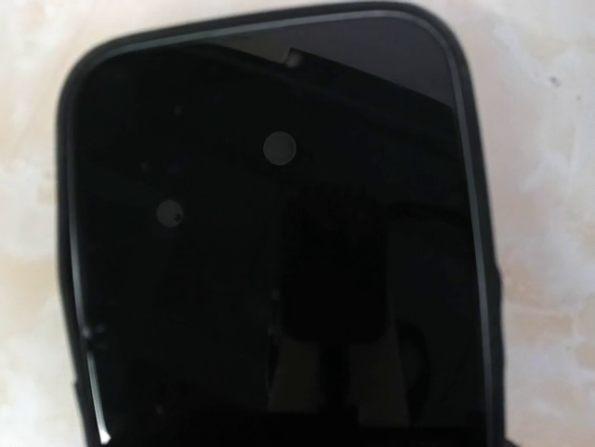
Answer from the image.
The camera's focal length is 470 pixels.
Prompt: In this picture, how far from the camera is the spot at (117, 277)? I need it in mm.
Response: Maybe 101 millimeters.

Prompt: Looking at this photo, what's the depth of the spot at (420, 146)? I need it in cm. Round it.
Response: Roughly 10 centimeters from the viewpoint.

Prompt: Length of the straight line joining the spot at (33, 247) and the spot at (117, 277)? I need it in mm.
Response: roughly 23 millimeters

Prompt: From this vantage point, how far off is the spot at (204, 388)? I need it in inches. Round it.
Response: It's 4 inches away.

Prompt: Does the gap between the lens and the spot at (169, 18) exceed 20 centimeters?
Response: No.

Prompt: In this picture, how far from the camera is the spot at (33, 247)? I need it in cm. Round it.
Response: Somewhere near 10 centimeters.

